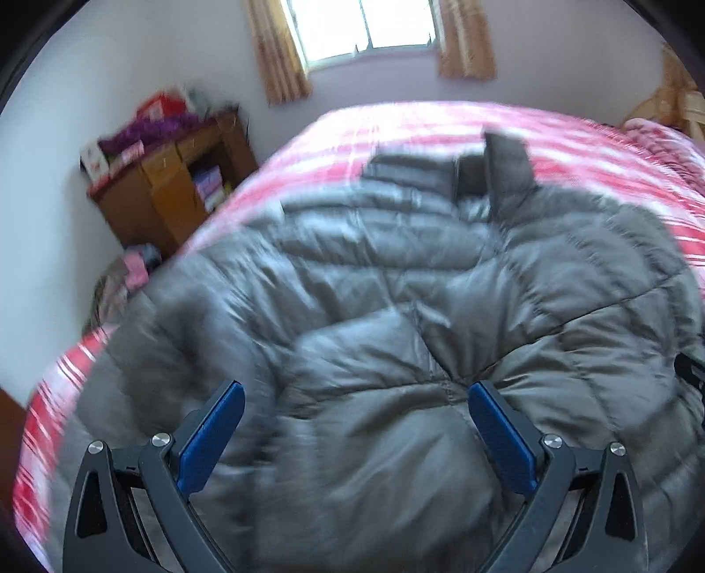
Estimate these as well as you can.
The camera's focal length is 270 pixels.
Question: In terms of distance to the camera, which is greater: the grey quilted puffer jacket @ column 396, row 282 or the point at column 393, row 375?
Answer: The grey quilted puffer jacket @ column 396, row 282

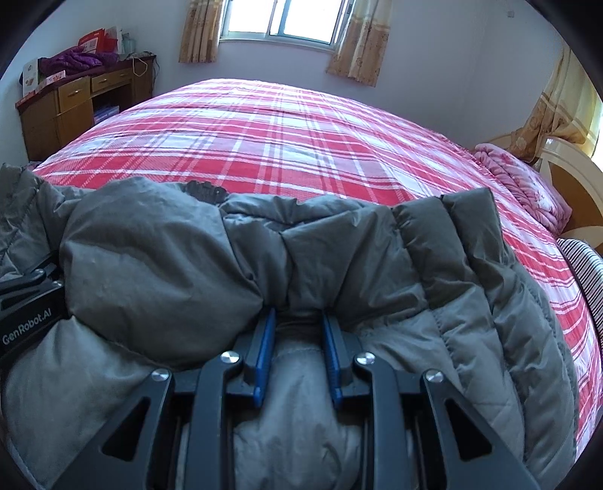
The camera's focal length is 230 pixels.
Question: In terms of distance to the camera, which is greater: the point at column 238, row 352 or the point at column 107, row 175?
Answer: The point at column 107, row 175

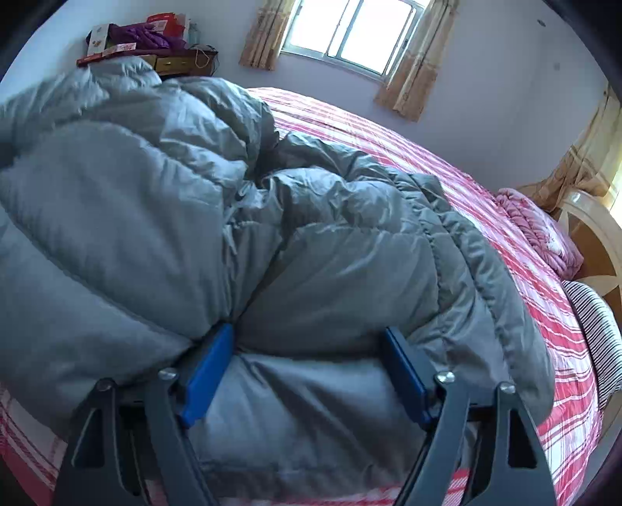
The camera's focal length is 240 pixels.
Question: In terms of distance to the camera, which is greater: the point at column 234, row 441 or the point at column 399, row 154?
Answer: The point at column 399, row 154

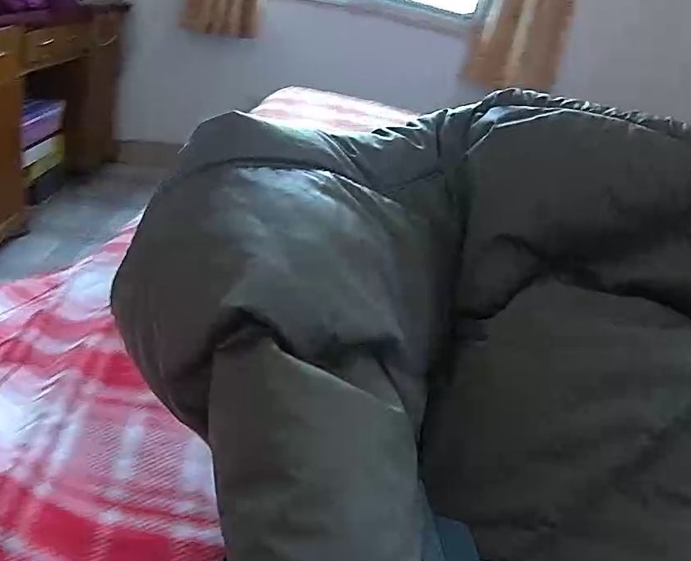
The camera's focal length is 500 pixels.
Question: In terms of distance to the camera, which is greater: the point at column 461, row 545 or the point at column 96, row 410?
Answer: The point at column 96, row 410

